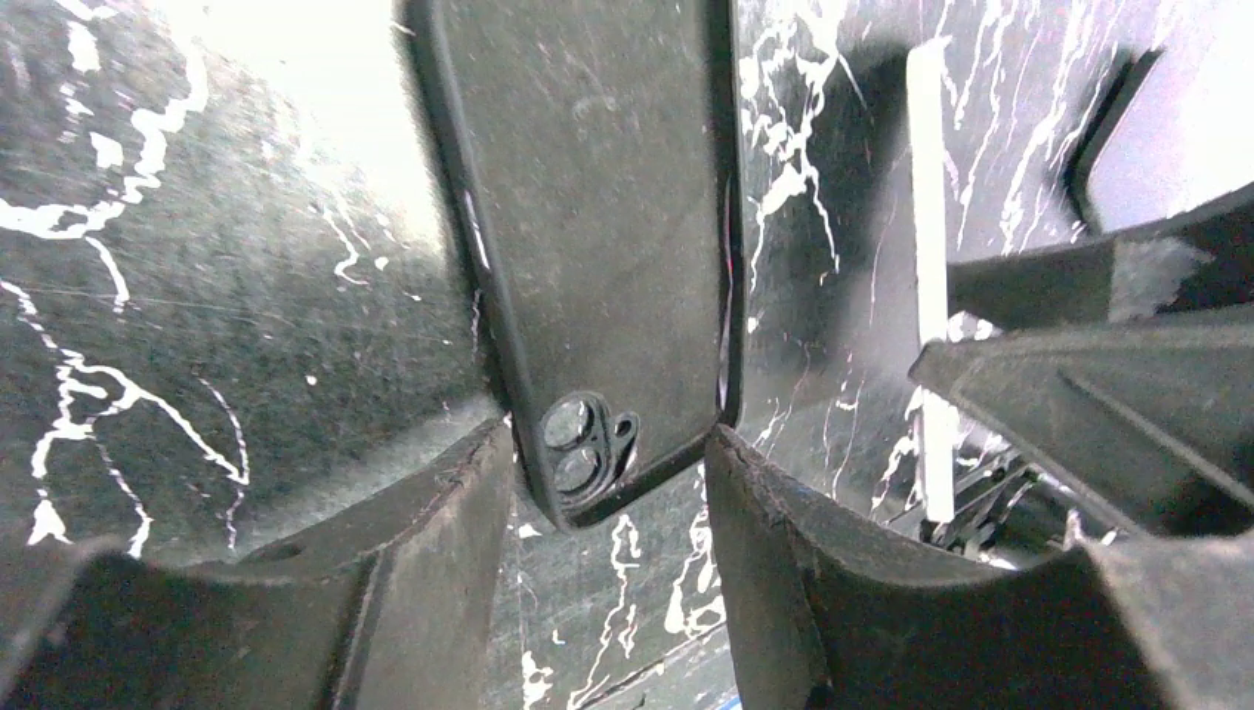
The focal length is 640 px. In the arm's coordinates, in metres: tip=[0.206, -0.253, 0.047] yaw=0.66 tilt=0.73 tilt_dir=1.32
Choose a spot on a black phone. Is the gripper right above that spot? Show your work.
Black phone: pixel (581, 88)
Spot straight below the gripper: (539, 385)
Offset right in the picture ≈ 0.014 m
Offset up in the picture ≈ 0.074 m
Picture right, in the arm's axes = (cos(yaw), sin(yaw)) = (cos(0.66), sin(0.66)) = (0.790, 0.613)
Picture up, in the arm's axes = (-sin(yaw), cos(yaw)) = (-0.613, 0.790)
Move = offset right · picture right + offset up · picture up = 0.014 · (0.790, 0.613) + 0.074 · (-0.613, 0.790) = (-0.034, 0.067) m
Goal = tip + move = (0.206, -0.253) + (-0.034, 0.067) = (0.172, -0.186) m
Length of the move = √((-0.034)² + 0.067²) = 0.075 m
Lined up (within 0.02 m)? 0.075 ≥ 0.02, so no
